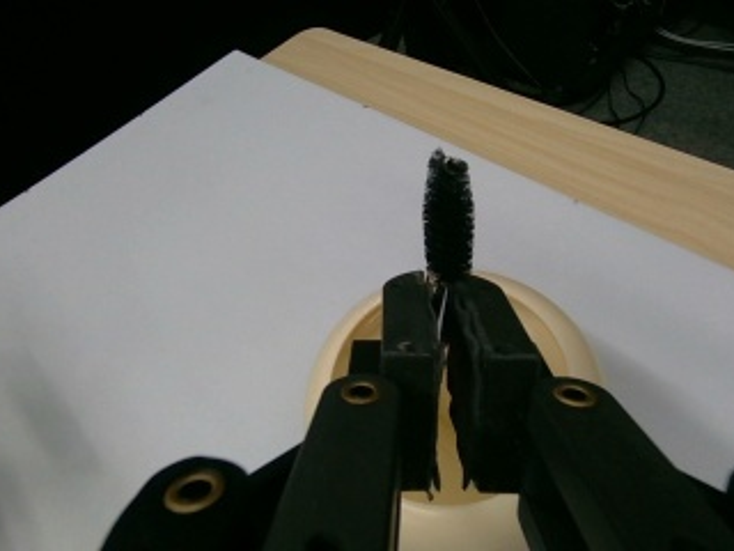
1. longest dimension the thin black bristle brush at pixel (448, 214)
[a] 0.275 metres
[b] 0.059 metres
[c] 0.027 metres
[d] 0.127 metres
[c]
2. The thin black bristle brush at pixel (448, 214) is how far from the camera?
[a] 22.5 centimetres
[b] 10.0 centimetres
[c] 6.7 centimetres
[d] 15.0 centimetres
[b]
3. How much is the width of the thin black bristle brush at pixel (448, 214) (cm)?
1.0 centimetres
